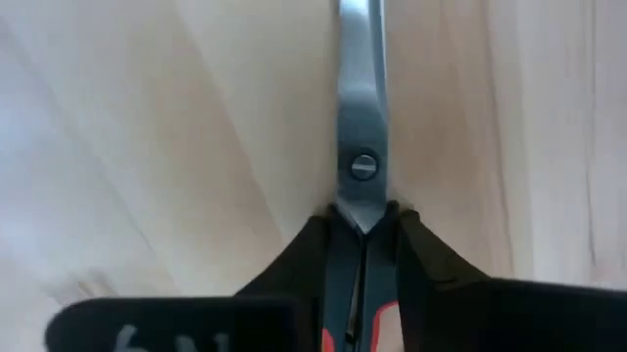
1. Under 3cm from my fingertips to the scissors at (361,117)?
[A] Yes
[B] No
B
